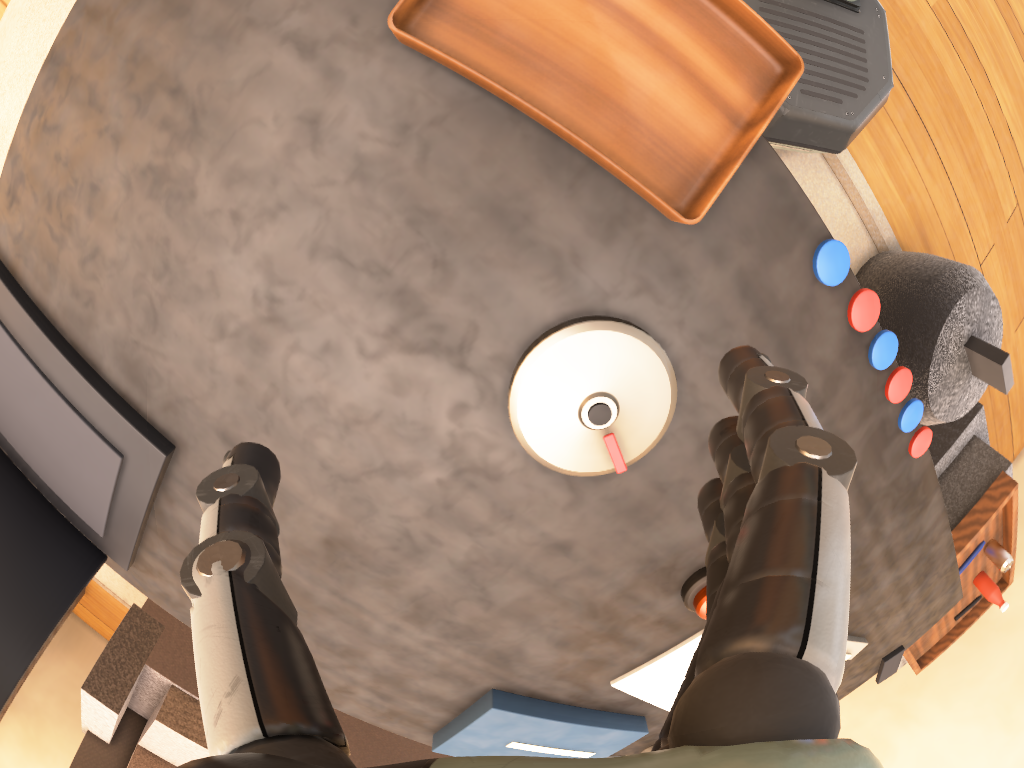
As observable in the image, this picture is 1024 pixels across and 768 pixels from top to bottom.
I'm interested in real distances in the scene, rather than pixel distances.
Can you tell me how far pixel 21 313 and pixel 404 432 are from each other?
0.40 meters

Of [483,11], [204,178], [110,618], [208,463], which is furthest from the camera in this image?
[110,618]

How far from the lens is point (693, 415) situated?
0.33 m

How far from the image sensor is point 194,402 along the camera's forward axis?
31.8cm

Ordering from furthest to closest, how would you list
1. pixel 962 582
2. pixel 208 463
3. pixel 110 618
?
pixel 110 618, pixel 962 582, pixel 208 463

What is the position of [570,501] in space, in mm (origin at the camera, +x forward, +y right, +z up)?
(362, 47, -94)

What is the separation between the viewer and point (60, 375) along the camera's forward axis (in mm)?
283

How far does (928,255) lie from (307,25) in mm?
1365

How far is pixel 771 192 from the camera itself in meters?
0.27

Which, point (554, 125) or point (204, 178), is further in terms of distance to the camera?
point (204, 178)

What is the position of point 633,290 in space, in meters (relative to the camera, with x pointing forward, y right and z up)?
(0.296, 0.080, 0.062)

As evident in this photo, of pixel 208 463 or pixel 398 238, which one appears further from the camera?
pixel 208 463

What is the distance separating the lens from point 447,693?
480 millimetres

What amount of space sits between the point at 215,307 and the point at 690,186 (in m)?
0.34

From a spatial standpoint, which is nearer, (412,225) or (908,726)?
(412,225)

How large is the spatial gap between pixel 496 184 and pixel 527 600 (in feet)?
1.17

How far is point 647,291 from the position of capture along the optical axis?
0.972 ft

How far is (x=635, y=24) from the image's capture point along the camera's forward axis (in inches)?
8.76

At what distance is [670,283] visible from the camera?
0.965 ft

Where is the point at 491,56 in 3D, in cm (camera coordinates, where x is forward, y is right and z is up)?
(23.1, -1.2, 19.7)

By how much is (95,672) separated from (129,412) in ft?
3.99

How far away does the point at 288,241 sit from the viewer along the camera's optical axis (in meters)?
0.27

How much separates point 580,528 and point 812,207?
1.027 ft
